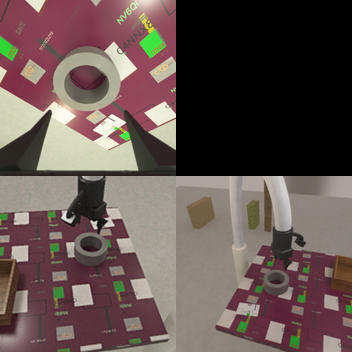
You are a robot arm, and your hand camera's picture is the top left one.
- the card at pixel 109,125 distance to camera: 29.5 centimetres.
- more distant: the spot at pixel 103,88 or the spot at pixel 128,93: The spot at pixel 128,93.
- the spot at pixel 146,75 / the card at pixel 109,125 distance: 16.9 centimetres.
